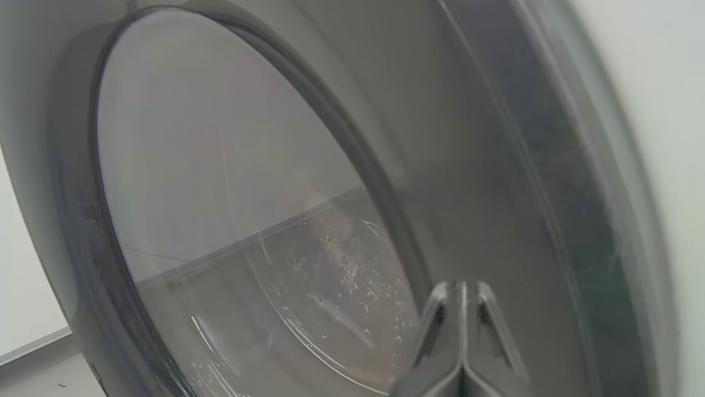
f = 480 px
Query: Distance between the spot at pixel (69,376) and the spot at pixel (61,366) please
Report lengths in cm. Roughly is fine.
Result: around 7 cm
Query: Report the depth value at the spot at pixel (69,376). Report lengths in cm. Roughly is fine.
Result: around 108 cm
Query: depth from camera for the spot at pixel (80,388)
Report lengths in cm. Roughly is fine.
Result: around 102 cm
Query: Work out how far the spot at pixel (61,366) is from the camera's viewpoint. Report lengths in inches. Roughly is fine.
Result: around 44 in
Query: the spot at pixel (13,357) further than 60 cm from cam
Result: yes
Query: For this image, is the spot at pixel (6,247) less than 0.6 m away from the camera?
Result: no
